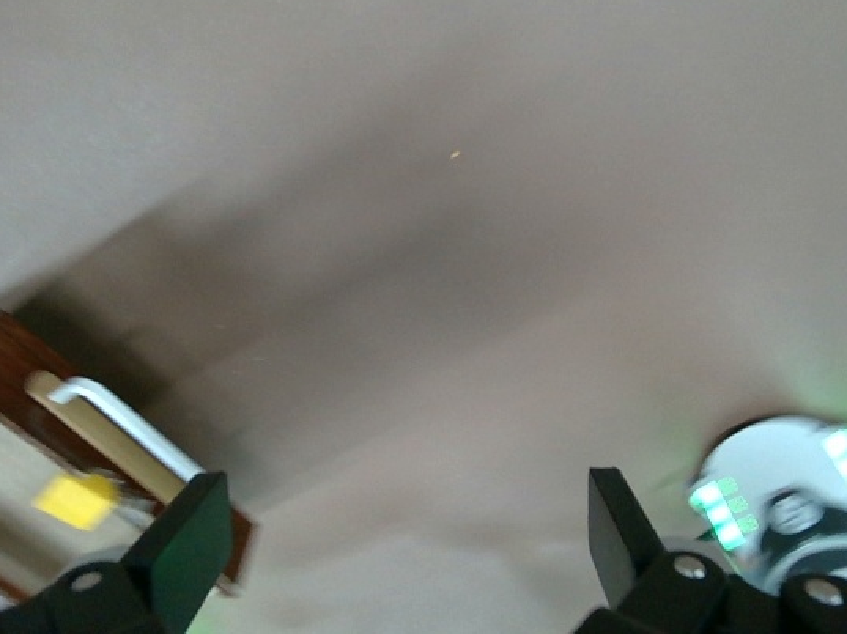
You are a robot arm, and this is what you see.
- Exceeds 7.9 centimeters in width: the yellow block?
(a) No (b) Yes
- a
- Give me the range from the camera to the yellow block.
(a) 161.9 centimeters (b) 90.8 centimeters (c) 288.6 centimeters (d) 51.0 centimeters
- d
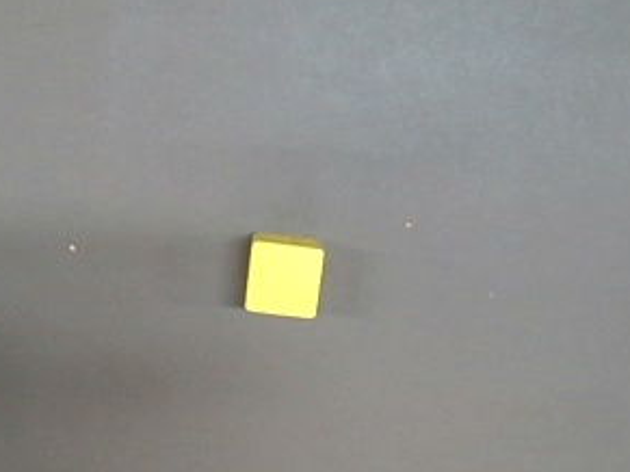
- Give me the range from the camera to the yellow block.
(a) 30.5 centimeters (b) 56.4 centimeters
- b
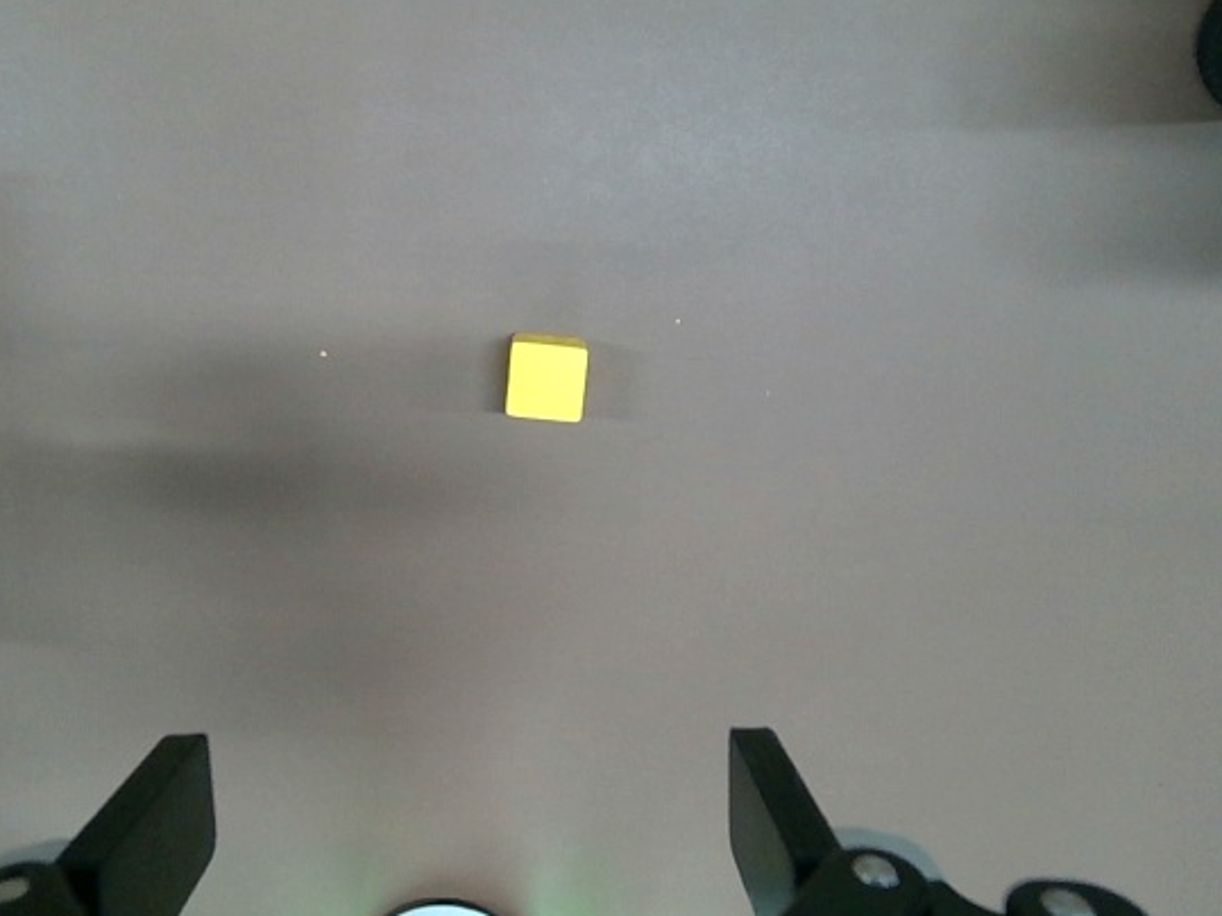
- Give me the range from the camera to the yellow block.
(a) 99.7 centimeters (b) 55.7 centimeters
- b
